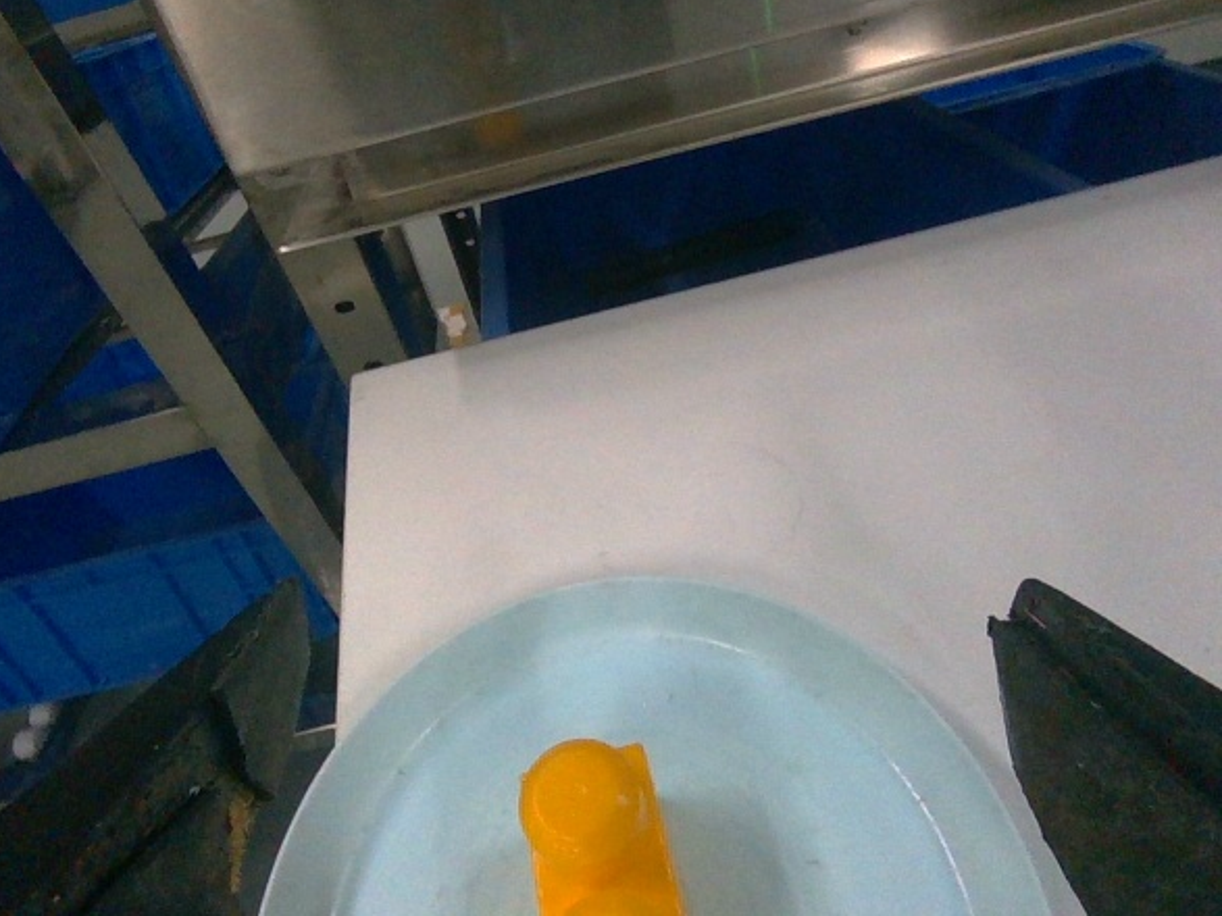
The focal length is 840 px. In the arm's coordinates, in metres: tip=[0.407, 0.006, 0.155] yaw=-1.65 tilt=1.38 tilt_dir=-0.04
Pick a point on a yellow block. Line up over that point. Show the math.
Yellow block: at (600, 833)
Where the gripper would land: below the image
Error right in the image ≈ -0.021 m
Error up in the image ≈ 0.011 m
Image right, in the arm's axes = (cos(yaw), sin(yaw)) = (cos(-1.65), sin(-1.65)) = (-0.079, -0.997)
Image up, in the arm's axes = (-sin(yaw), cos(yaw)) = (0.997, -0.079)
Move = error right × image right + error up × image up = -0.021 × (-0.079, -0.997) + 0.011 × (0.997, -0.079) = (0.013, 0.020) m
New position = tip + move = (0.407, 0.006) + (0.013, 0.020) = (0.420, 0.026) m
Length of the move = √(0.013² + 0.020²) = 0.024 m
Already lined up (within 0.02 m)? 0.024 ≥ 0.02, so no
